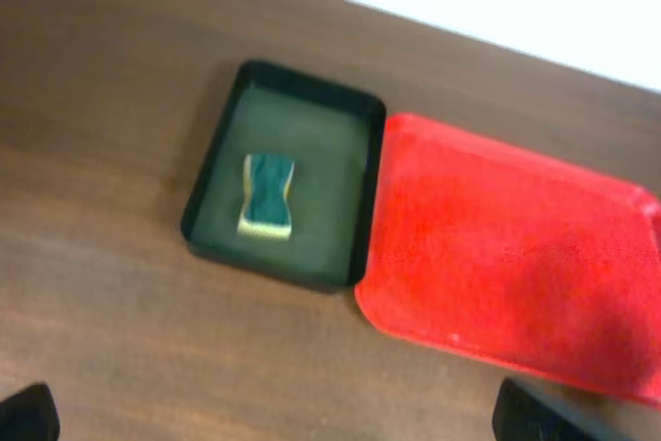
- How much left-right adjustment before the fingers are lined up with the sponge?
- left by 0.013 m
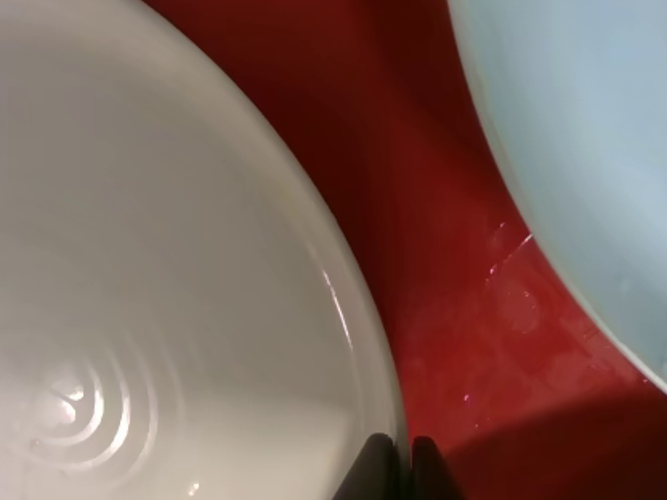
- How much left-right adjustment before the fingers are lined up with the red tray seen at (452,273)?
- right by 0.010 m
